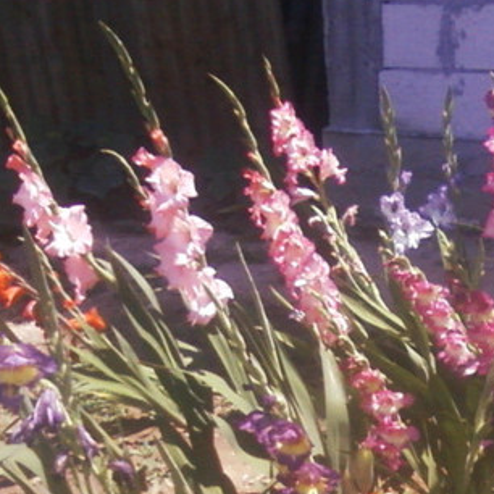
> Guess how far the pink gladiolus flower @ <296, 260> is from the lens. (in feet)
Close to 7.7 ft.
> Could you tell me how far apart the spot at <139, 0> and the pink gladiolus flower @ <296, 260> really are in feet?
11.1 ft
> Please tell me the depth of the spot at <468, 76> as seen from the camera. (in feet)
It's roughly 14.6 ft from the lens.
> What distance separates the spot at <73, 446> from the camera in feet?
6.6 ft or so.
> How distant is the spot at <18, 376> from the spot at <73, 446> in feet?
Around 0.4 ft, point to point.
> Can you tell how far the spot at <139, 0> is from the camera in feet?
About 18.0 ft from the camera.
> How far is the spot at <18, 376> from me, looking through this camera in feet?
6.3 ft.
